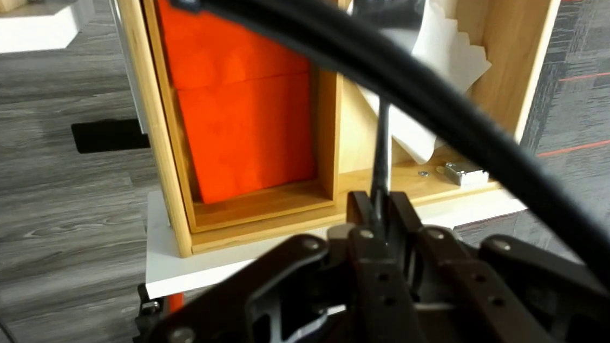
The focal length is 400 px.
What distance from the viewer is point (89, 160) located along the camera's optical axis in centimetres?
112.3

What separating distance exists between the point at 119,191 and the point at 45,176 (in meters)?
0.192

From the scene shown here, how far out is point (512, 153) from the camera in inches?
2.98

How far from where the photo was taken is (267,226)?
40.4 cm

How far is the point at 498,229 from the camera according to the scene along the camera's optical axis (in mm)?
1918

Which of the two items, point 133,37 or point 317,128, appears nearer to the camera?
point 133,37

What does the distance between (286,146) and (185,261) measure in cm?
15.8

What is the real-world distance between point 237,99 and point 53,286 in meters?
1.211

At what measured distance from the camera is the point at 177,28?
0.347 m

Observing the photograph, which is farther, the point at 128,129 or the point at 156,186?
the point at 156,186

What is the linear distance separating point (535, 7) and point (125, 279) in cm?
135.2

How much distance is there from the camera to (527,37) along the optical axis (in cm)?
41.1

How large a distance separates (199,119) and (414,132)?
248 millimetres

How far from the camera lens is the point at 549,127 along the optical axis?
171.4cm

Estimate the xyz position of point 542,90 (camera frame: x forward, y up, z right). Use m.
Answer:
(1.609, 0.327, 0.962)

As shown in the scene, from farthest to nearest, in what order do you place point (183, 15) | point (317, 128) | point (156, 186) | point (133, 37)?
point (156, 186) → point (317, 128) → point (183, 15) → point (133, 37)

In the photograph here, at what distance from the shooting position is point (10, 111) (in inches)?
39.75

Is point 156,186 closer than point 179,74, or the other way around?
point 179,74

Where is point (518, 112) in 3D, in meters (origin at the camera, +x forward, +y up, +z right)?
(0.442, 0.066, 0.237)

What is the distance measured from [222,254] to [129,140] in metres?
0.834

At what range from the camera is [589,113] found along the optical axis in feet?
5.740

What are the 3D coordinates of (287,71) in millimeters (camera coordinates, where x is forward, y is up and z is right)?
(395, 99, -17)

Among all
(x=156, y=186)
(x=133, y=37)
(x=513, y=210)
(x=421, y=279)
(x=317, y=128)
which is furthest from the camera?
(x=156, y=186)
